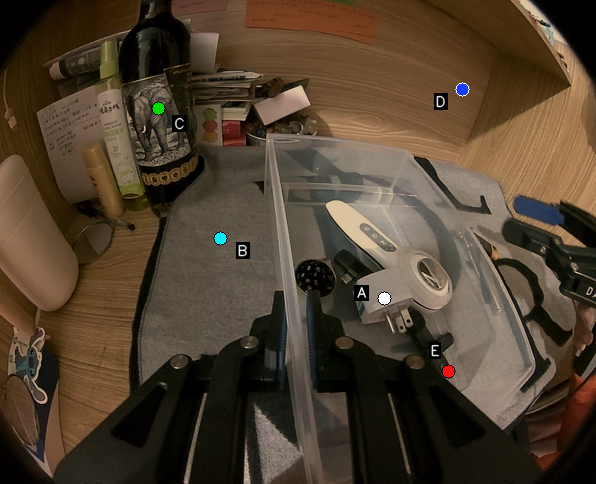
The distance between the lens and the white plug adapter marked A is 14.7 cm.
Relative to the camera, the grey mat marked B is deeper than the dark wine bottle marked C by 6.7 cm.
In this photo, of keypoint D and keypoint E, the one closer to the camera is keypoint E.
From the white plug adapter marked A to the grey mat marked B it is 15.2 cm.
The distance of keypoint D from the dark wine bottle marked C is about 55.6 cm.
